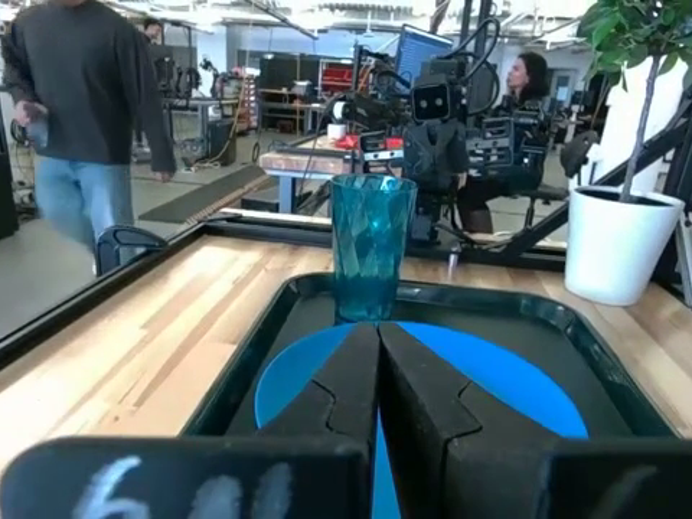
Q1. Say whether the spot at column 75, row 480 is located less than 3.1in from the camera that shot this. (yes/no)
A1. Yes.

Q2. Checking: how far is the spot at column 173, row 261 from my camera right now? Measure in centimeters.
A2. The spot at column 173, row 261 sits about 67.6cm away.

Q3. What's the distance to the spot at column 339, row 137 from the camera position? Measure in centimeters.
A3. Looks like 219.5cm.

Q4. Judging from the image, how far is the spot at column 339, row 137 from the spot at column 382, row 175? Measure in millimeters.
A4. About 1665mm, straight-line.

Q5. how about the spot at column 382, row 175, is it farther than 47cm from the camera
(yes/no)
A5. Yes.

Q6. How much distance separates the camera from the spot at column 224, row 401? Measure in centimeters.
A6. Its depth is about 36.2cm.

